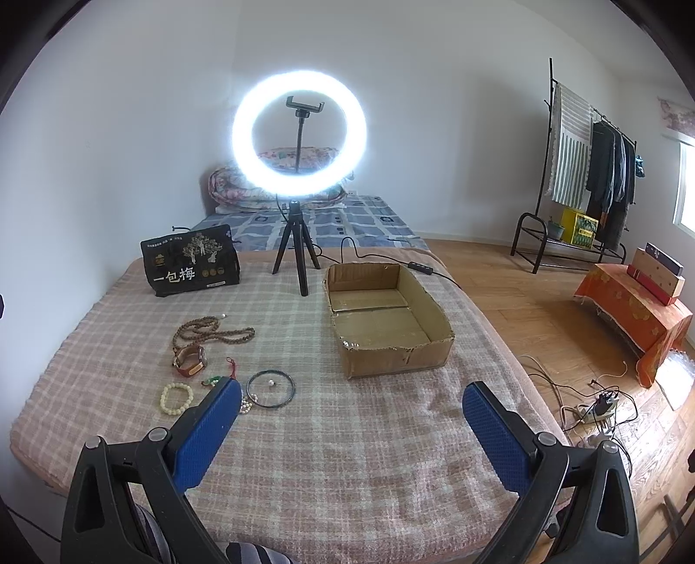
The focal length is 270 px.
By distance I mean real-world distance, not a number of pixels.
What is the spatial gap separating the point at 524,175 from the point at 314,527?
2.468 meters

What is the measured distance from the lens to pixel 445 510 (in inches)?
8.23

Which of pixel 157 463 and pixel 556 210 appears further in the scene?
pixel 556 210

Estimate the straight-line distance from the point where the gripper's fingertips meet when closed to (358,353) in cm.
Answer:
21.2

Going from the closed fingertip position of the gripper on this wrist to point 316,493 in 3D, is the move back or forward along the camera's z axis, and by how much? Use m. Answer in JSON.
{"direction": "forward", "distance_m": 0.102}

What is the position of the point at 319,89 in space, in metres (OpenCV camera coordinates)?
(-0.057, -0.393, 0.379)

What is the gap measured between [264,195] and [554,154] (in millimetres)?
1932

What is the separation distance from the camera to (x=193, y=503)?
193 millimetres

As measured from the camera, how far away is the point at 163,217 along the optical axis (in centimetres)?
83.1

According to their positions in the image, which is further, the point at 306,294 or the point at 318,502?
the point at 306,294

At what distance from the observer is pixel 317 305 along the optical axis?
539 mm

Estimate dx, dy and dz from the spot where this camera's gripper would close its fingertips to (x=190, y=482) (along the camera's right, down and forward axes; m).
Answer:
(-0.050, 0.019, -0.072)

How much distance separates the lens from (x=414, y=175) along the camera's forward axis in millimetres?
1718

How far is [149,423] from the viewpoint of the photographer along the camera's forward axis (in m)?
0.269

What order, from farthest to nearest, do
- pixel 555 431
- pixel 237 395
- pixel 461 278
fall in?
pixel 461 278 > pixel 555 431 > pixel 237 395

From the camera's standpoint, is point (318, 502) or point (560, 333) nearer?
point (318, 502)

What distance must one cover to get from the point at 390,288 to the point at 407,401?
298 millimetres

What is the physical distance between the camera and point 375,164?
65.45 inches

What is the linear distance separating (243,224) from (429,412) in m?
1.055

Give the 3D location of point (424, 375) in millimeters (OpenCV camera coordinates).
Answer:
(113, 113, 383)

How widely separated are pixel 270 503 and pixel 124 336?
17.52 inches

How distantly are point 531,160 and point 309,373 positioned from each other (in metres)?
2.378

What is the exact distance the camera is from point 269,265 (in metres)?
0.689

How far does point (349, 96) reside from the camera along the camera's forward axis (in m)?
0.400

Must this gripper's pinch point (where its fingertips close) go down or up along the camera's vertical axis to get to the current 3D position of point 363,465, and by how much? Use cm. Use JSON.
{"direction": "down", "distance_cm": 15.1}

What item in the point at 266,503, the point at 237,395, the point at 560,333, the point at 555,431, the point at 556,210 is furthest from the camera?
the point at 556,210

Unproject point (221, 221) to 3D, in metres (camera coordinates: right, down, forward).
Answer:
(-0.613, -0.379, 1.135)
